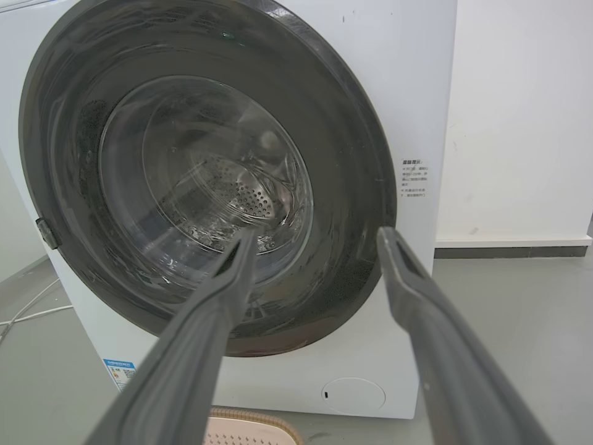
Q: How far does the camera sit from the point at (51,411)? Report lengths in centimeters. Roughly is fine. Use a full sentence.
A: Looking through the camera, the point at (51,411) is about 71 centimeters away.
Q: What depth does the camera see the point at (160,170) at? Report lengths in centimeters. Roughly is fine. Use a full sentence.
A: The camera sees the point at (160,170) at a depth of 46 centimeters.
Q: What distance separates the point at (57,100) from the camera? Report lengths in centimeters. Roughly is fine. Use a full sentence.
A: The z-distance from the camera to the point at (57,100) is 38 centimeters.
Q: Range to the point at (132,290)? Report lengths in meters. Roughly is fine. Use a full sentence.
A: The point at (132,290) appears at a camera distance of 0.49 meters.
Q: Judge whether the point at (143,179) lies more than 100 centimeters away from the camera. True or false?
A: False.
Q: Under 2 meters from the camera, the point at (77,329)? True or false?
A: True.
